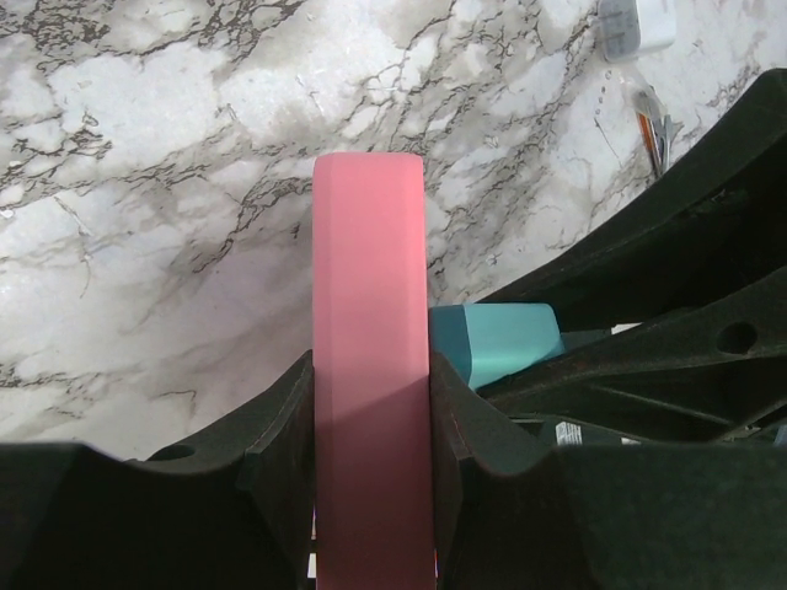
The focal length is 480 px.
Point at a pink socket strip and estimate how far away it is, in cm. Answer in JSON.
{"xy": [375, 543], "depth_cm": 12.0}
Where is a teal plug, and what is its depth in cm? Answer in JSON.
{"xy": [490, 341], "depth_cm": 15.9}
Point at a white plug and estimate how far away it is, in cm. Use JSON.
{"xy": [637, 27], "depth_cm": 30.2}
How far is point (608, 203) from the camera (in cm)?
34.1
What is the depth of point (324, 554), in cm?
12.0
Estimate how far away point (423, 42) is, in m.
0.250
